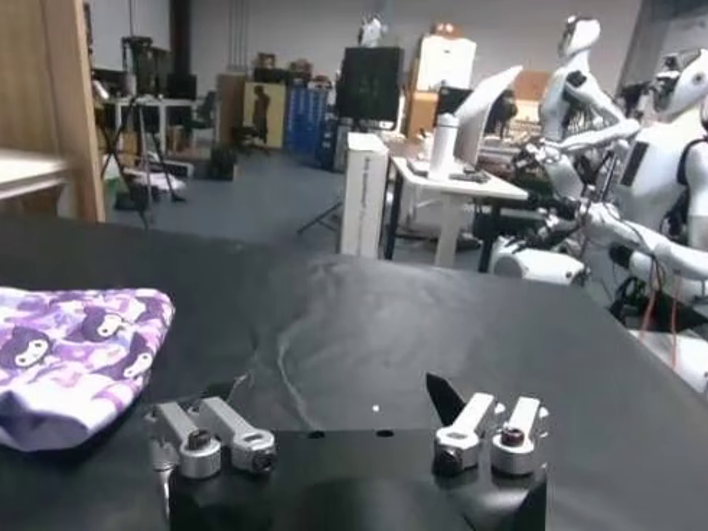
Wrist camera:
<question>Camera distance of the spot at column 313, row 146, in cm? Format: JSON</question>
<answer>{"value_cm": 730.4}</answer>
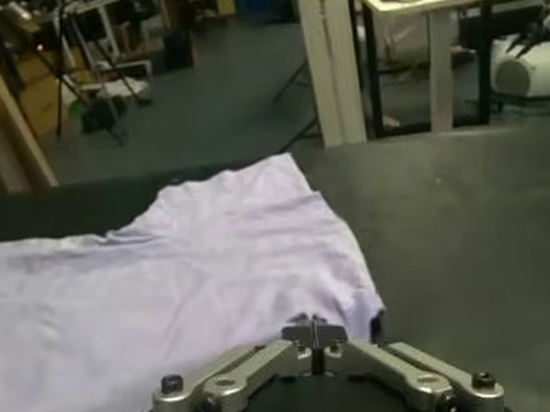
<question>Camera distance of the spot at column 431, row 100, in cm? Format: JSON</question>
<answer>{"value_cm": 140.4}</answer>
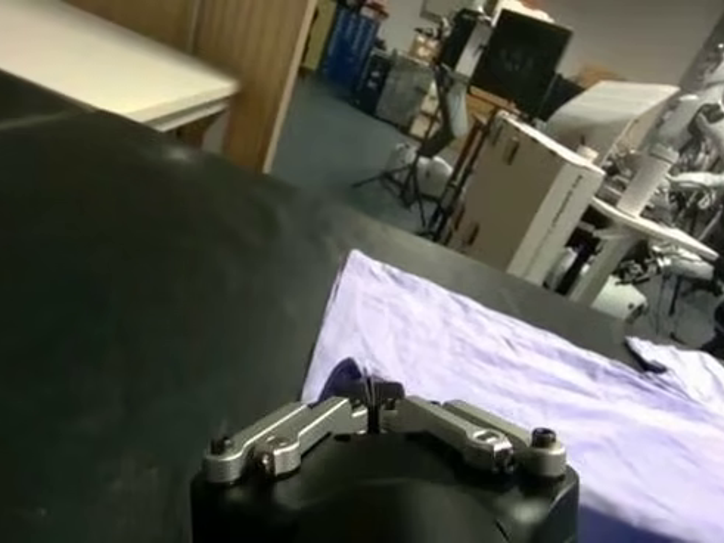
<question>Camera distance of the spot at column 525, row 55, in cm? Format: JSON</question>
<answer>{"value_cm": 201.8}</answer>
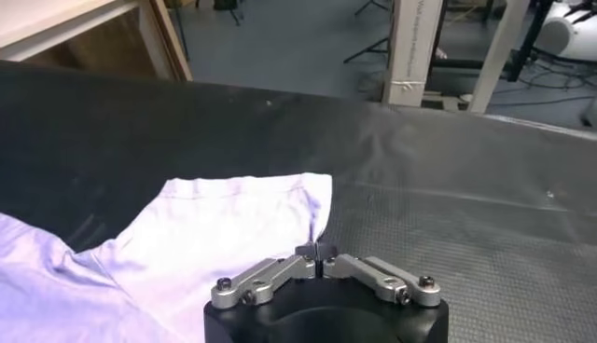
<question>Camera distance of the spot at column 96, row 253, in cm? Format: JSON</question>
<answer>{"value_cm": 22.8}</answer>
